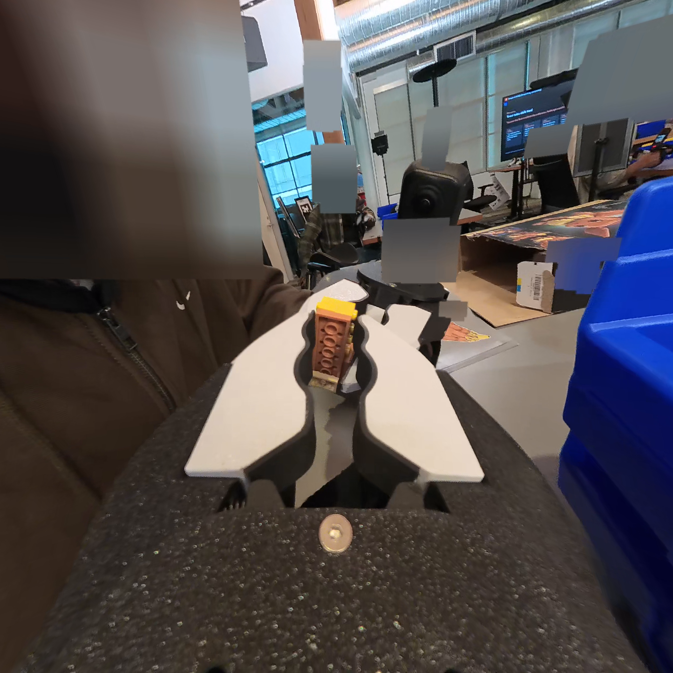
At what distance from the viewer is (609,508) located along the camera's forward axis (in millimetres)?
125

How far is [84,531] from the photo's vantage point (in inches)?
6.62

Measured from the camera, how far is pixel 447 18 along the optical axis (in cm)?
383.4

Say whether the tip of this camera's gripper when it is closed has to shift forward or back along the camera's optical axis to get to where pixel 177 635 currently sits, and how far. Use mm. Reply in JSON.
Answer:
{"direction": "back", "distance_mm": 105}

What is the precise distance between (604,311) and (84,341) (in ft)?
0.942

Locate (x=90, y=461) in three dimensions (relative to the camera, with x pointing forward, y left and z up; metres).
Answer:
(0.178, 0.155, -0.078)

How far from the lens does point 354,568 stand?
0.150 feet

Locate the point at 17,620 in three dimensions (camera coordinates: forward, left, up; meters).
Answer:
(0.139, 0.157, -0.140)

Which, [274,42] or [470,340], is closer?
[470,340]

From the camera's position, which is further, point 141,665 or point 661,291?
point 661,291

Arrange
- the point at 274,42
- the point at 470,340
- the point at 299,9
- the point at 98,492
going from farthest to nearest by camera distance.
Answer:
the point at 274,42
the point at 299,9
the point at 470,340
the point at 98,492

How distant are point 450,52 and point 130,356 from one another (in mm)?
7127

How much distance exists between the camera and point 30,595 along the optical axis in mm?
144

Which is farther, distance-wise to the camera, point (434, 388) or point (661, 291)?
point (661, 291)

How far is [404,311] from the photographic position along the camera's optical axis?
191mm

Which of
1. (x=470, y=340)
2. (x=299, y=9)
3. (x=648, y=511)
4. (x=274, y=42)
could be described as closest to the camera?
(x=648, y=511)

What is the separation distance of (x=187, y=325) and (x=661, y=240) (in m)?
0.324

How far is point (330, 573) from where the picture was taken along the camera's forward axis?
0.148 ft

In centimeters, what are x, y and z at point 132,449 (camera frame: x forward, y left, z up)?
(20.3, 14.7, -8.1)

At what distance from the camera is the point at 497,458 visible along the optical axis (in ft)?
0.221

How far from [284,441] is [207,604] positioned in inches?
1.24

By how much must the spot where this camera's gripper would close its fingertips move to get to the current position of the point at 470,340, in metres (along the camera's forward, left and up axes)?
(0.213, -0.170, -0.014)

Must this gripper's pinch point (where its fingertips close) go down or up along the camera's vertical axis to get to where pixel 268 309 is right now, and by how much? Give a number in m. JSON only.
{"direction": "up", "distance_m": 0.030}

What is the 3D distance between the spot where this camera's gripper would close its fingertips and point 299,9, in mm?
3456

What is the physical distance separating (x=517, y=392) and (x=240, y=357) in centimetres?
27.0

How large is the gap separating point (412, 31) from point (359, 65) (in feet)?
2.699

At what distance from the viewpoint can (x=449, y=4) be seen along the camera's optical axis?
3468mm
